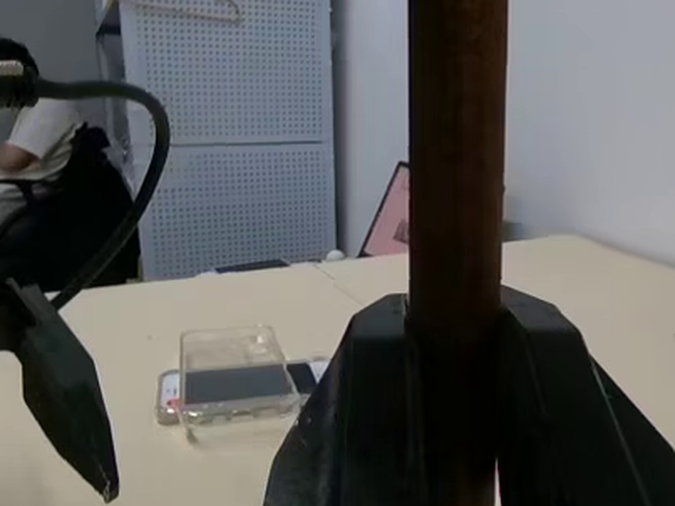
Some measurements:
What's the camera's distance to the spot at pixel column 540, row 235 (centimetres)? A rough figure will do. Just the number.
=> 93
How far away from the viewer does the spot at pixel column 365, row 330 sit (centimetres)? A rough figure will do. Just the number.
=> 8
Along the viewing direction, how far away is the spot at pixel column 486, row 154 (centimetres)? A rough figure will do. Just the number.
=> 8
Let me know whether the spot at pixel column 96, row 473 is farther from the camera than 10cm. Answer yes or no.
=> yes
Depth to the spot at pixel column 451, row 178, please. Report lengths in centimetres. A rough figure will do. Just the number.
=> 8
